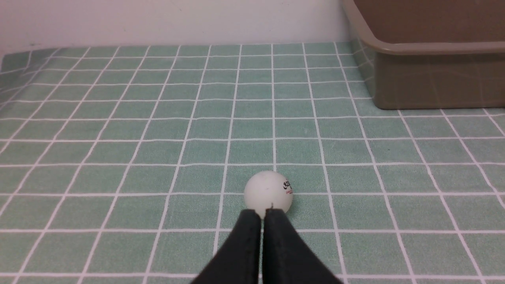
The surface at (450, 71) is 2 inches above the table.
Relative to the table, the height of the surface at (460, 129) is 0 inches.
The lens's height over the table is 9 inches.
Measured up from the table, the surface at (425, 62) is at 3 inches.
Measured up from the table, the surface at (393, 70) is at 2 inches.
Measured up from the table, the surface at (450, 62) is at 3 inches.
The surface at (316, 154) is 0 inches above the table.
